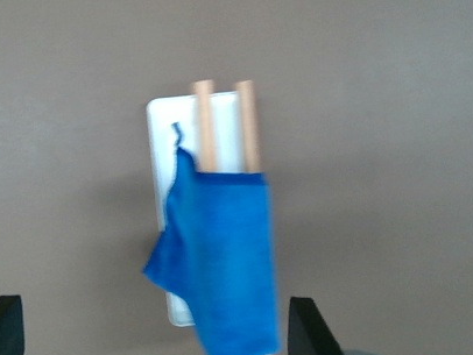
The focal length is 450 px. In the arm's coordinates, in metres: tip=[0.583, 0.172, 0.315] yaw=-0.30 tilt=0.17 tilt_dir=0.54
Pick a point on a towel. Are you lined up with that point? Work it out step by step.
Towel: at (227, 267)
Spot straight below the gripper: (140, 225)
Offset right in the picture: about 0.068 m
Offset up in the picture: about -0.022 m
Picture right, in the arm's axes = (cos(yaw), sin(yaw)) = (cos(-0.30), sin(-0.30)) = (0.955, -0.296)
Picture up, in the arm's axes = (-sin(yaw), cos(yaw)) = (0.296, 0.955)
Move = offset right * picture right + offset up * picture up = 0.068 * (0.955, -0.296) + (-0.022) * (0.296, 0.955) = (0.058, -0.041) m
Target = tip + move = (0.583, 0.172) + (0.058, -0.041) = (0.641, 0.131) m
Distance to move = sqrt(0.058^2 + (-0.041)^2) = 0.071 m
Lined up (within 0.02 m)? 0.071 >= 0.02, so no
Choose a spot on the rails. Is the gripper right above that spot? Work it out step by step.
Rails: at (246, 109)
Spot straight below the gripper: (140, 225)
Offset right in the picture: about 0.088 m
Offset up in the picture: about 0.107 m
Picture right, in the arm's axes = (cos(yaw), sin(yaw)) = (cos(-0.30), sin(-0.30)) = (0.955, -0.296)
Picture up, in the arm's axes = (-sin(yaw), cos(yaw)) = (0.296, 0.955)
Move = offset right * picture right + offset up * picture up = 0.088 * (0.955, -0.296) + 0.107 * (0.296, 0.955) = (0.116, 0.076) m
Target = tip + move = (0.583, 0.172) + (0.116, 0.076) = (0.699, 0.248) m
Distance to move = sqrt(0.116^2 + 0.076^2) = 0.139 m
Lined up (within 0.02 m)? 0.139 >= 0.02, so no
